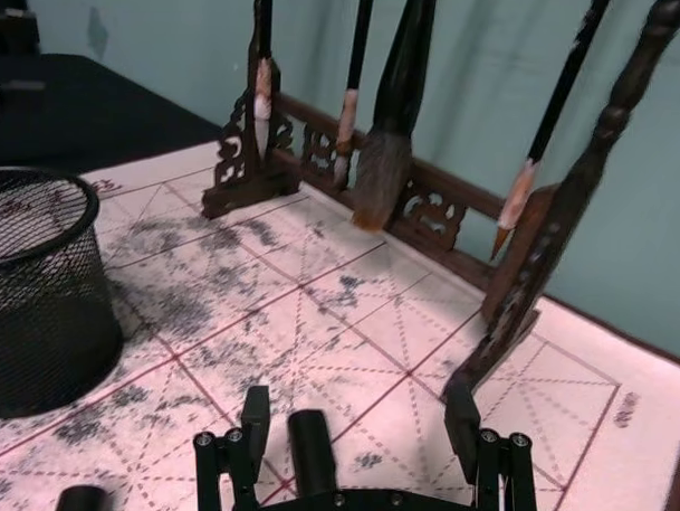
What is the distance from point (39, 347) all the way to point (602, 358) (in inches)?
13.48

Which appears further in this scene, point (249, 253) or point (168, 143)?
point (168, 143)

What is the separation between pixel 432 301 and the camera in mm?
335

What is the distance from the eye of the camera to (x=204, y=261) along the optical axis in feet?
1.116

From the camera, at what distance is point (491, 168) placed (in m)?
0.363

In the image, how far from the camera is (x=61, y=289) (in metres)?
0.201

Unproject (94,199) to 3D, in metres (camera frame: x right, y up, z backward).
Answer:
(-0.120, 0.027, -0.213)

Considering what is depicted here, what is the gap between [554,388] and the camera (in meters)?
0.278

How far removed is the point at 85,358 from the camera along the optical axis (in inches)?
9.05

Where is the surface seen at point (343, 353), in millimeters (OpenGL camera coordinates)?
(2, -63, -282)

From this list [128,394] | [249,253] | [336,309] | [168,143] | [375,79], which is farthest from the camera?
[168,143]

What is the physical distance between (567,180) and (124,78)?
682mm

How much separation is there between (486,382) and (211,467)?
0.199 metres

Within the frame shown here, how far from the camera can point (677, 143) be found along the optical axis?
0.917 ft

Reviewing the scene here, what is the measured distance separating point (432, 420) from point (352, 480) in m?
0.060

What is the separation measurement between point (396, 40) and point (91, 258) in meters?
0.191

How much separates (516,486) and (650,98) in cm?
27.5

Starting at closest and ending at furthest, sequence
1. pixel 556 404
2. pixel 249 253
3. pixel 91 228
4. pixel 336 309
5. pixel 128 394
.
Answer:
pixel 91 228
pixel 128 394
pixel 556 404
pixel 336 309
pixel 249 253

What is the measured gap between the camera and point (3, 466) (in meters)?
0.201

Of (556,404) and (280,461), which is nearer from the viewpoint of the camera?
(280,461)

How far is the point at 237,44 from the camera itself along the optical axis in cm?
50.6

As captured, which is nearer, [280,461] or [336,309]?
[280,461]

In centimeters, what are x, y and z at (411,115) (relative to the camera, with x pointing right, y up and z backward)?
(4.0, 7.8, -24.7)
